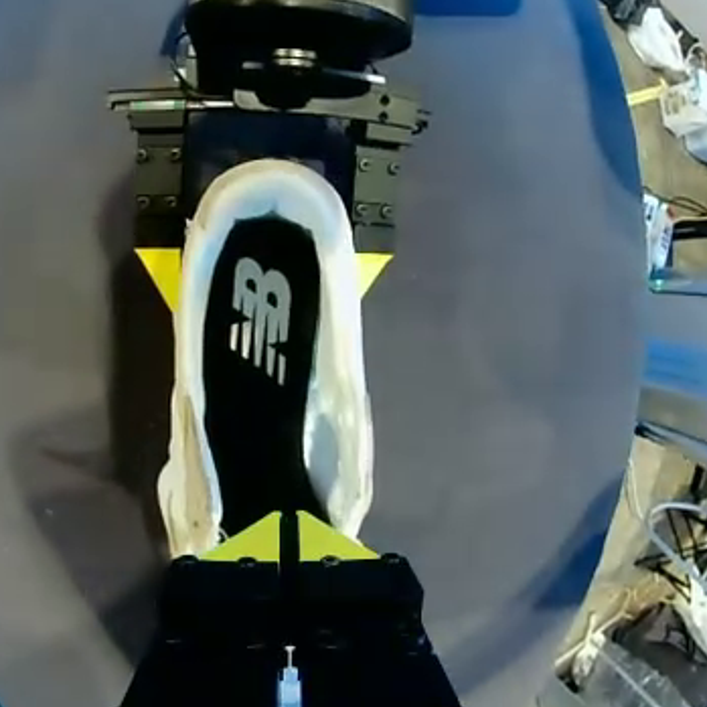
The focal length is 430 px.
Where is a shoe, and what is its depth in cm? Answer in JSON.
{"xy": [270, 412], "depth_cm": 20.9}
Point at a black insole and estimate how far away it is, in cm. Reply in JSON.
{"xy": [262, 310], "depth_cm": 20.5}
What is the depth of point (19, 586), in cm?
24.3
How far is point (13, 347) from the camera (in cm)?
22.5
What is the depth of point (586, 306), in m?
0.279
